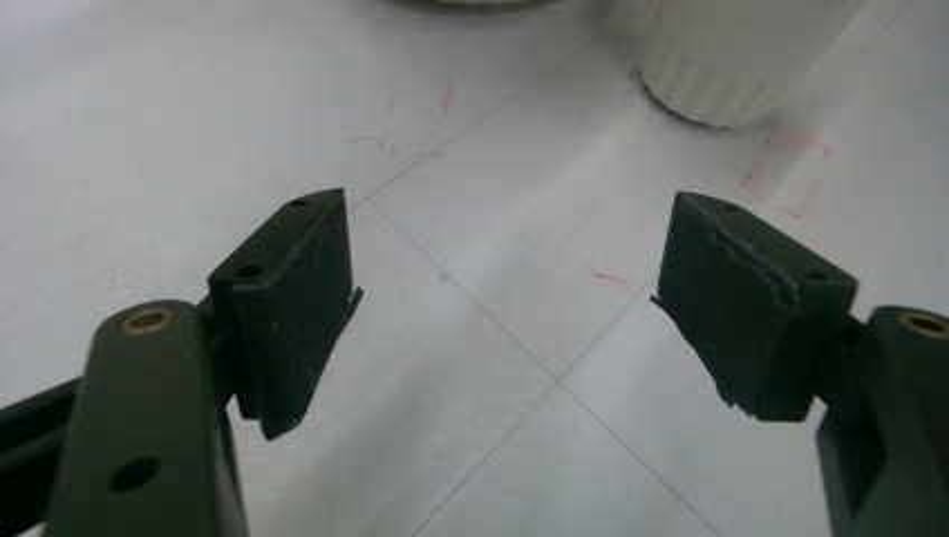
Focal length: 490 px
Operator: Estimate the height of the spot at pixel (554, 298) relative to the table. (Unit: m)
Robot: It's 0.000 metres up.
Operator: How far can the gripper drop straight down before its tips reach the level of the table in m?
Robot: The drop is 0.052 metres.
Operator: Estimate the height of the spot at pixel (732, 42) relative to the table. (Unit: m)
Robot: Its height is 0.042 metres.
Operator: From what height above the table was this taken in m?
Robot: The camera is at 0.145 metres.
